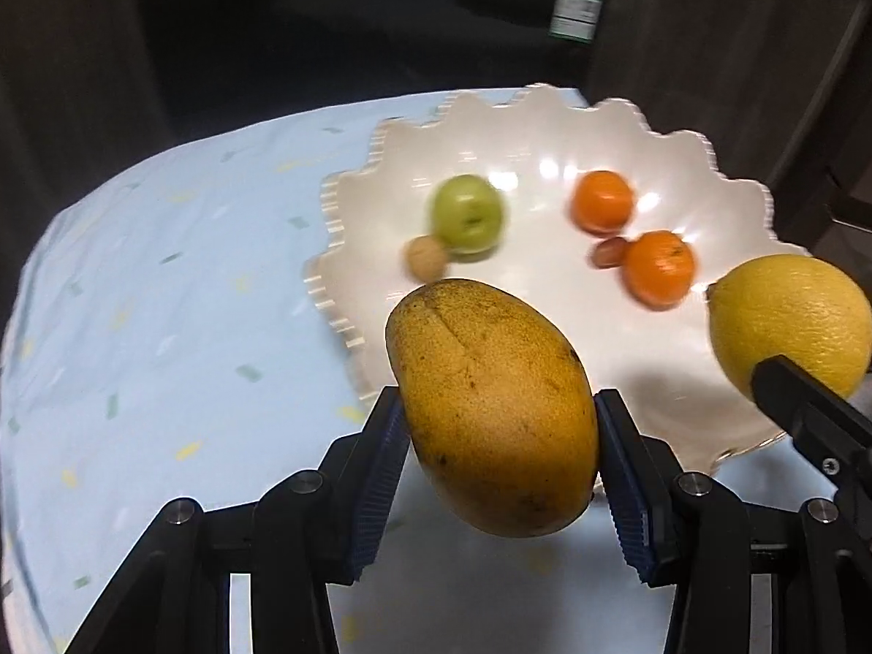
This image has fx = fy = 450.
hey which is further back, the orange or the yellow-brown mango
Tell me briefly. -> Farther: the orange
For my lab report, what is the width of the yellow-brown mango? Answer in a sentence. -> My estimate is 0.045m.
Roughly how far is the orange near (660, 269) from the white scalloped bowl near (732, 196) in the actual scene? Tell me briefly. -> About 0.092m.
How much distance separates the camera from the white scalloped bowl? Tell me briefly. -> 0.283m from the camera.
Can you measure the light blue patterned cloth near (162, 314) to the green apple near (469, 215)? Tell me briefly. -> Around 0.210m.
